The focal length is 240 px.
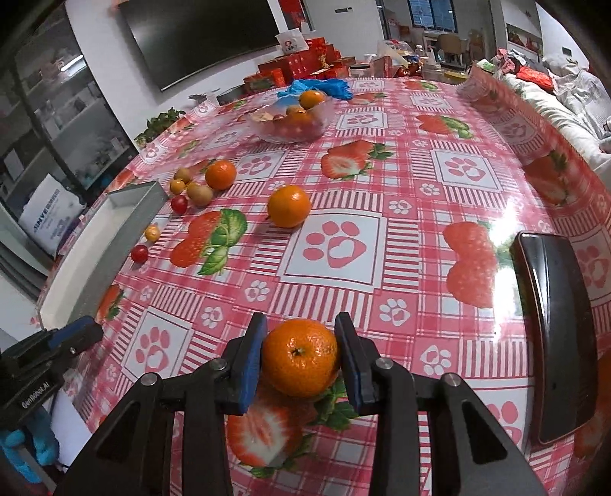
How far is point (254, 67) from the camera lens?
6.590 ft

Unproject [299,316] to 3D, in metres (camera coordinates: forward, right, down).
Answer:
(0.152, 0.000, 0.036)

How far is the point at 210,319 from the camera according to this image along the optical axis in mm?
168

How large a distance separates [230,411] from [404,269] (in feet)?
0.452

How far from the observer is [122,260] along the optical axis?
0.819 ft

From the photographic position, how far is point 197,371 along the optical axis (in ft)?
0.227

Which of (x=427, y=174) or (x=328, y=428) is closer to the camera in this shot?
(x=328, y=428)

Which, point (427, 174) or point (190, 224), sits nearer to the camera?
point (427, 174)

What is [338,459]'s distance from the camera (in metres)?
0.093

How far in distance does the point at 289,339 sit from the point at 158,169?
1.641 feet

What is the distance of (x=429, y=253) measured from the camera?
15.3 cm

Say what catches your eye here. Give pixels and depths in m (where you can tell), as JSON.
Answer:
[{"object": "blue bag", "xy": [325, 88]}, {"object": "kiwi", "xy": [199, 194], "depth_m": 0.249}, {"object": "red cherry tomato", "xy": [178, 203], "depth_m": 0.259}, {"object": "bench", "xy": [382, 267], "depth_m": 0.157}, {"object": "orange mandarin", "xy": [301, 358], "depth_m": 0.091}]

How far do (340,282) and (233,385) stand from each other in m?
0.107

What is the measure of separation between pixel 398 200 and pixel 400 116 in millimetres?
214

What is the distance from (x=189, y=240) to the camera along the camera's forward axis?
0.760ft

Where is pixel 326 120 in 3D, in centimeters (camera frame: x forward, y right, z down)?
(27.6, 3.6, -19.0)

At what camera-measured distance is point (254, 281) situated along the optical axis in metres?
0.179

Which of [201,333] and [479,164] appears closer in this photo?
[201,333]
